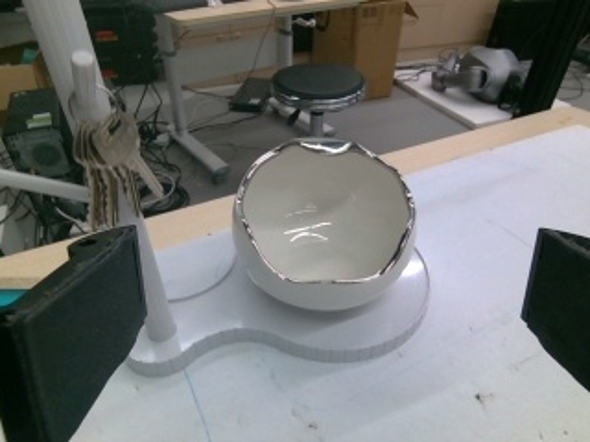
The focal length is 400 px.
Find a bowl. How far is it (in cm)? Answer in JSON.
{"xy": [323, 207], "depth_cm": 34.6}
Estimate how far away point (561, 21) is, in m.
1.21
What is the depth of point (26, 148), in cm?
126.3
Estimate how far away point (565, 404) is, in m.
0.26
